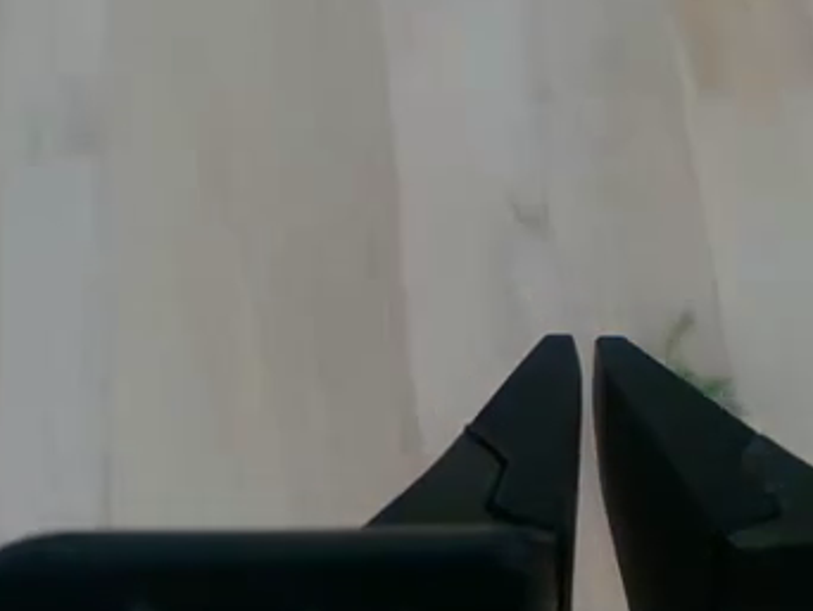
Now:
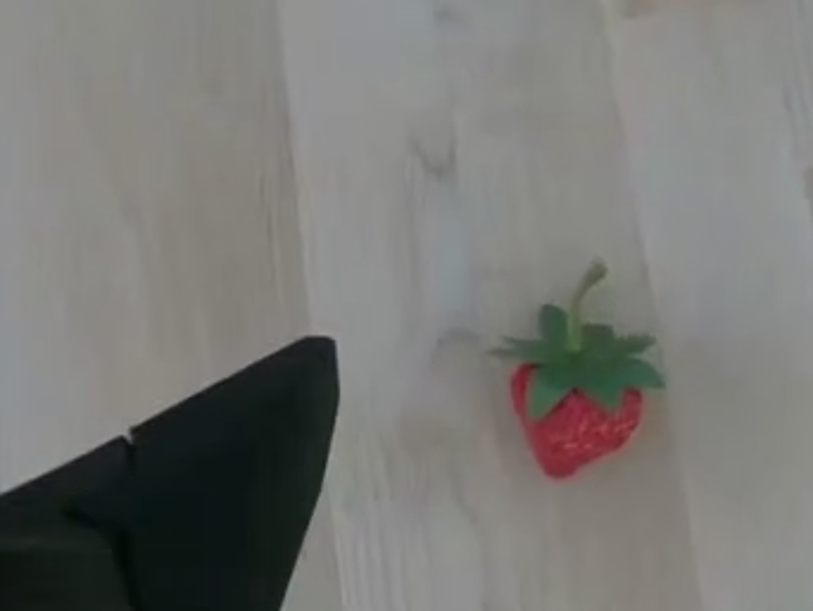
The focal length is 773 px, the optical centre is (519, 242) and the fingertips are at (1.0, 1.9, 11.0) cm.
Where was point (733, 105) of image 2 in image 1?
[799, 176]
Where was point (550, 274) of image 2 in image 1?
[636, 315]
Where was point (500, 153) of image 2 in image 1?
[587, 210]
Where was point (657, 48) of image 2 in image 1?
[731, 128]
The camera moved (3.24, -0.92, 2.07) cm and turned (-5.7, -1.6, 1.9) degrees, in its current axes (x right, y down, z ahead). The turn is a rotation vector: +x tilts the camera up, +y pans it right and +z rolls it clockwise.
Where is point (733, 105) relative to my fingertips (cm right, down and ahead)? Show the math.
Match in image 1: (799, 176)
Lens distortion: small
Without the rotation = (799, 176) rotated by (5.7, 1.6, -1.9) degrees = (824, 87)
Parallax in x = 824 - 733 = 91 px
Pixels from centre = 824 - 519 = 305 px
Depth = (focal length * move right - pixels from centre * move ahead) / parallax = (773 * 3.24 - 305 * 2.07) / 91 = (2504.52 - 631.35) / 91 = 1873.17 / 91 = 20.6 cm
Right of the camera = (x - centre x) * depth / focal length = (733 - 519) * 20.6 / 773 = 5.7 cm
Down from the camera = (y - centre y) * depth / focal length = (105 - 242) * 20.6 / 773 = -3.7 cm
Offset = (right, down, depth) - fingertips = (5.7, -3.7, 20.6) - (1.0, 1.9, 11.0) = (4.7, -5.6, 9.6) cm
Would closing now pinch that exact spot? no
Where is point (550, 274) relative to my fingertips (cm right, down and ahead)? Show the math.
Match in image 1: (636, 315)
Lens distortion: small
Without the rotation = (636, 315) rotated by (5.7, 1.6, -1.9) degrees = (659, 234)
Parallax in x = 659 - 550 = 109 px
Pixels from centre = 659 - 519 = 140 px
Depth = (focal length * move right - pixels from centre * move ahead) / parallax = (773 * 3.24 - 140 * 2.07) / 109 = (2504.52 - 289.8) / 109 = 2214.72 / 109 = 20.3 cm
Right of the camera = (x - centre x) * depth / focal length = (550 - 519) * 20.3 / 773 = 0.8 cm
Down from the camera = (y - centre y) * depth / focal length = (274 - 242) * 20.3 / 773 = 0.8 cm
Offset = (right, down, depth) - fingertips = (0.8, 0.8, 20.3) - (1.0, 1.9, 11.0) = (-0.2, -1.1, 9.3) cm
Would closing now pinch that exact spot? no
